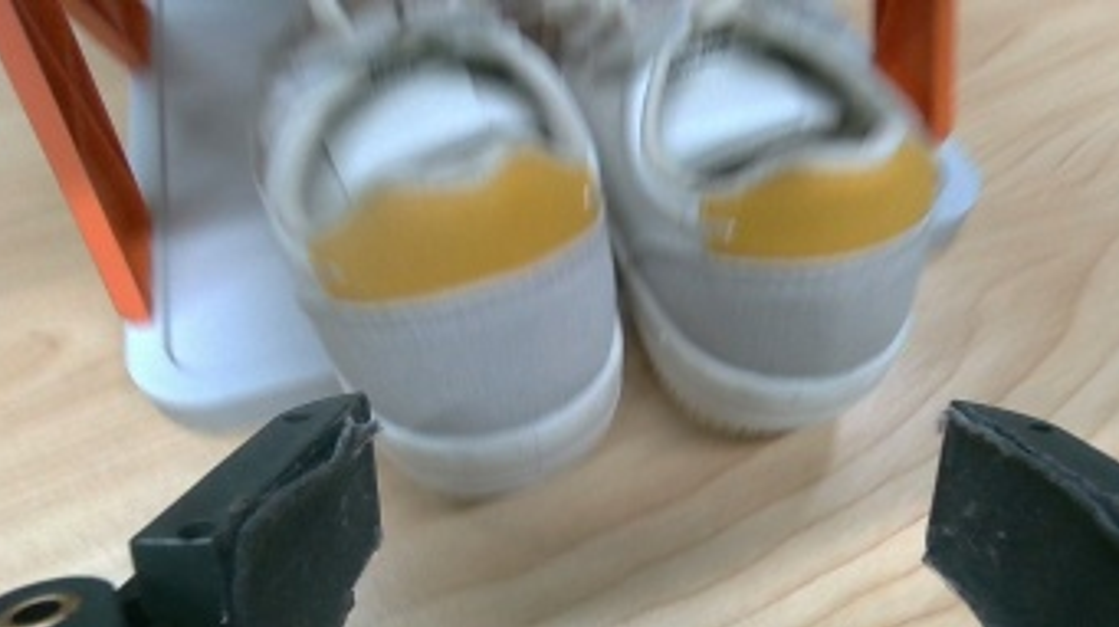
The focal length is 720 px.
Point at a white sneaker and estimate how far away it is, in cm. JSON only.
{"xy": [431, 188], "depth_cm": 10.8}
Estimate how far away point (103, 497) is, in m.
0.168
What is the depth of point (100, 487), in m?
0.169
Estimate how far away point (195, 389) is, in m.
0.171
